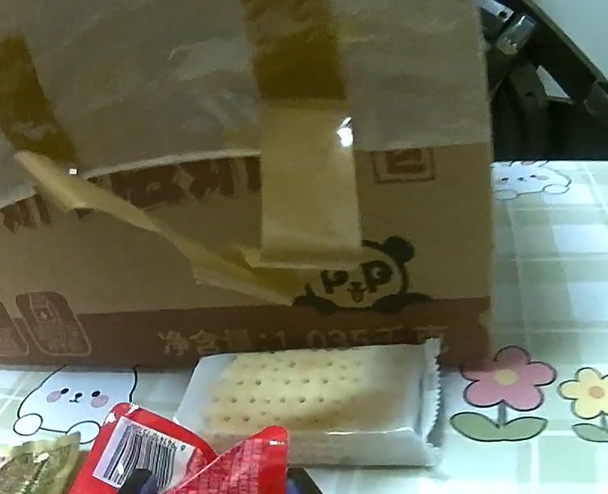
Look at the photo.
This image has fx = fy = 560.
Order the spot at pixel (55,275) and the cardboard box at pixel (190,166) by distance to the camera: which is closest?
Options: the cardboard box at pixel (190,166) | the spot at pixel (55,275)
the cardboard box at pixel (190,166)
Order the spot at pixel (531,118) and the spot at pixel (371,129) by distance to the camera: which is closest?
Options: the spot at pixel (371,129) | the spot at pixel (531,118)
the spot at pixel (371,129)
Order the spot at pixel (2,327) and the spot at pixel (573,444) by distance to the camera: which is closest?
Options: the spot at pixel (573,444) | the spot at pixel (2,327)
the spot at pixel (573,444)
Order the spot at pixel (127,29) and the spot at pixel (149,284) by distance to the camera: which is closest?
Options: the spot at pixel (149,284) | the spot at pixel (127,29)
the spot at pixel (127,29)
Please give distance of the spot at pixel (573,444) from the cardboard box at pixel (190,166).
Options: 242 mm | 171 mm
171 mm
